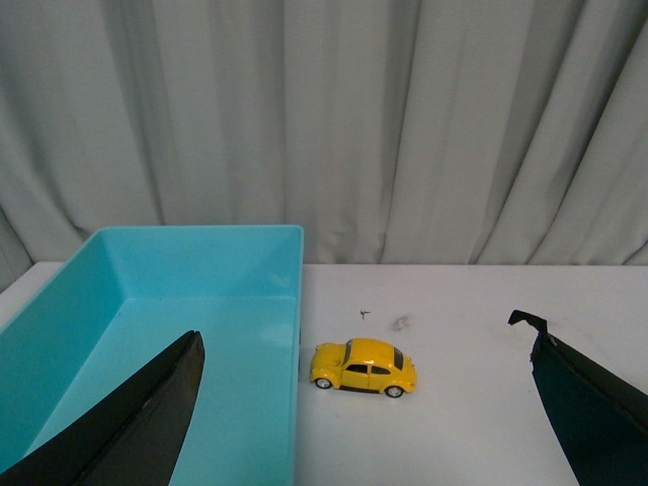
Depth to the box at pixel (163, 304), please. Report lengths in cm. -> 51 centimetres or so.
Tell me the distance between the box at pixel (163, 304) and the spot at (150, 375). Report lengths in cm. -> About 47 centimetres apart.
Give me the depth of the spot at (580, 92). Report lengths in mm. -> I'd say 444 millimetres.
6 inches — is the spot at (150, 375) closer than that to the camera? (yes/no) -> yes
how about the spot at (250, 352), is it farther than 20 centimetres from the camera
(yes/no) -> yes
